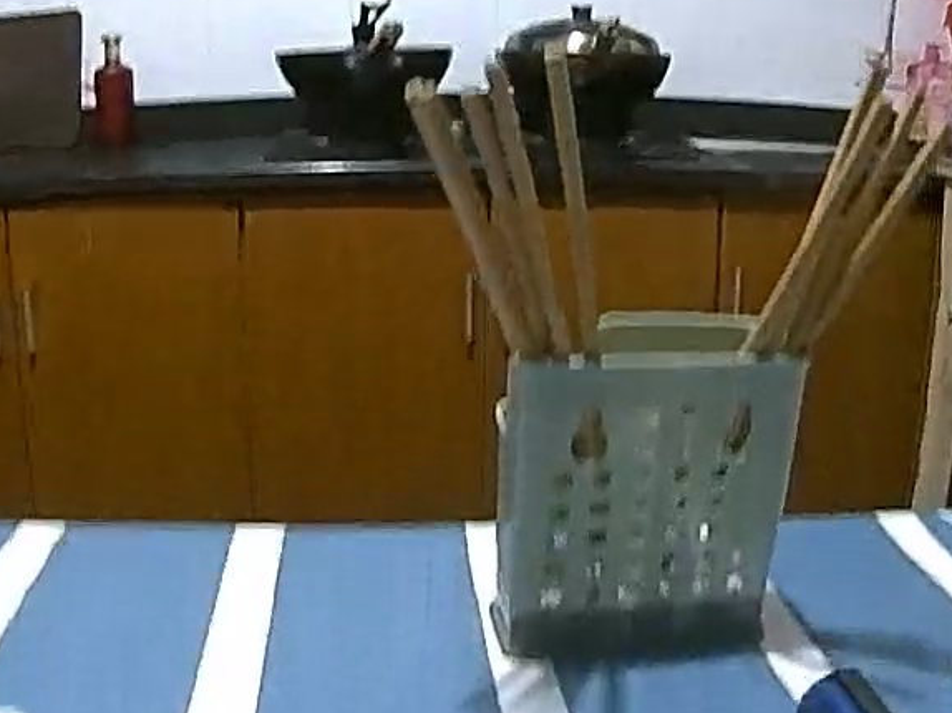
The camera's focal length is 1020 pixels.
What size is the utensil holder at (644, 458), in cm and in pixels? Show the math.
True span ≈ 15.9 cm
Opposite edges: (646, 652), (652, 314)
Span in the image = sqrt((652 - 646)^2 + (652 - 314)^2) = 338 px
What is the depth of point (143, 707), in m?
0.417
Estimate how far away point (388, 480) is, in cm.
168.4
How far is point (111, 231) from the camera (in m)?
1.544
